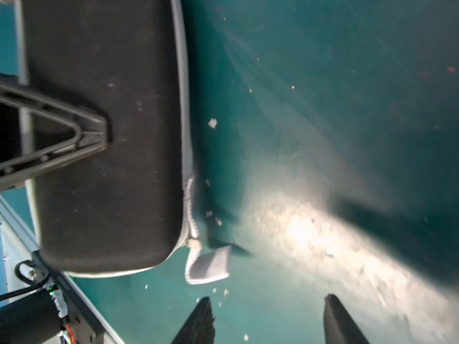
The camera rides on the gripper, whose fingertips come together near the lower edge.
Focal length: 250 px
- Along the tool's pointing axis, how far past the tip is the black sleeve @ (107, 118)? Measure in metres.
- 0.070 metres
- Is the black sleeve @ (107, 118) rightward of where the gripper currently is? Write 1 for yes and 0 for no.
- 0
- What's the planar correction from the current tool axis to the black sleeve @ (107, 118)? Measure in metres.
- left by 0.083 metres; up by 0.056 metres
